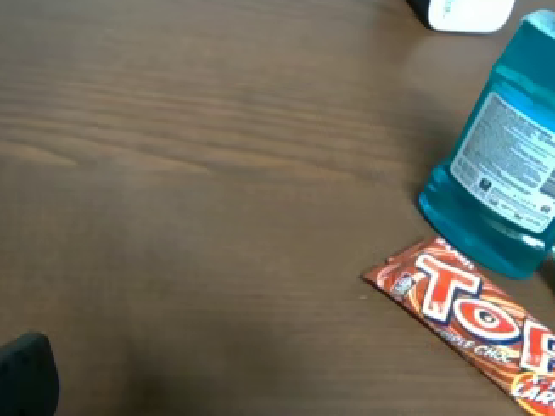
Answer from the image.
More than 200 mm between the camera and pixel x=240, y=145? Format: JSON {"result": true}
If I'm looking through this camera, how far away is pixel x=202, y=136 in millimetres? Format: JSON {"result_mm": 337}
Where along the depth axis is pixel x=528, y=216, counting from the camera in millimetres? Format: JSON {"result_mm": 270}
Give me the depth of pixel x=420, y=233. In millimetres, please. Format: JSON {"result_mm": 313}
Pixel x=487, y=226 nearer to the lens than pixel x=387, y=112? Format: JSON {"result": true}
Q: distance between pixel x=528, y=216 and pixel x=487, y=226 in millimetres? Format: JSON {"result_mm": 23}
From the camera, how far is pixel x=172, y=95 in millimetres? Format: JSON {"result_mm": 358}
How far apart are pixel x=202, y=136 and pixel x=240, y=145 in real space, point to point in millimetres? Format: JSON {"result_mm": 23}
